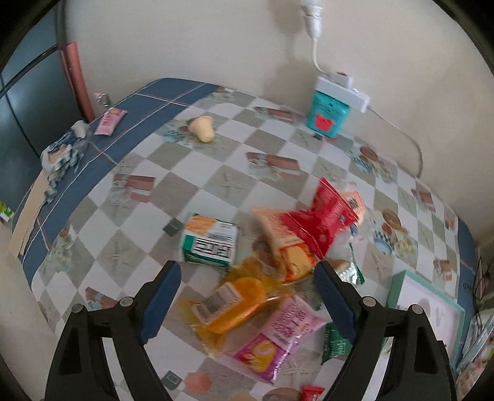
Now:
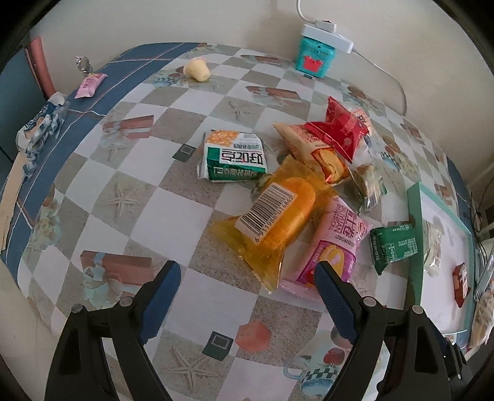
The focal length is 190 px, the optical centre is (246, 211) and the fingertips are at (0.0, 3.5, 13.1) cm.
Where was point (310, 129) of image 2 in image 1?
[287, 222]
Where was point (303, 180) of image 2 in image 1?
[258, 281]
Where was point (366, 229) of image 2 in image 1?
[311, 329]
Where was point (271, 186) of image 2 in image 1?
[225, 286]
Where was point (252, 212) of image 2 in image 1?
[203, 304]
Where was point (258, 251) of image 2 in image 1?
[205, 331]
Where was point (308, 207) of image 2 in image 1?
[254, 307]
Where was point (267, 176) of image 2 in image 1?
[233, 266]
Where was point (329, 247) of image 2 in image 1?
[264, 341]
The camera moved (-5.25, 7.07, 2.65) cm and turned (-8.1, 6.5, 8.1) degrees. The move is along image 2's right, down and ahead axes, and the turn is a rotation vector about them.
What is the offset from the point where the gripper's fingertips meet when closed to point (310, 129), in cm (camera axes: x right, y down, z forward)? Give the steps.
In image 1: (287, 222)
Lens distortion: too large to triangulate
Depth ≈ 19.8 cm
Right of the camera ≈ 7.5 cm
Down from the camera ≈ -9.6 cm
Offset = (right, down, depth) - fingertips = (7.5, -9.6, 19.8) - (0.0, 3.5, 13.1) = (7.5, -13.1, 6.7) cm
If I closed now, would that point be between the fingertips? no
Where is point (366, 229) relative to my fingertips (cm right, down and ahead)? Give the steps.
In image 1: (311, 329)
Lens distortion: large, but it has little effect on this depth
Without the rotation = (311, 329) rotated by (8.1, -6.5, -8.1) degrees = (297, 284)
Parallax in x = 297 - 366 = -69 px
Pixels from centre = 297 - 246 = 51 px
Depth = (focal length · move right - pixels from centre · move ahead) / parallax = (190 · (-5.25) - 51 · 2.65) / (-69) = (-997.5 - 135.15) / (-69) = -1132.65 / (-69) = 16.4 cm
Right of the camera ≈ 12.2 cm
Down from the camera ≈ 1.8 cm
Offset = (right, down, depth) - fingertips = (12.2, 1.8, 16.4) - (0.0, 3.5, 13.1) = (12.2, -1.7, 3.3) cm
If I closed now, would that point be between the fingertips? no
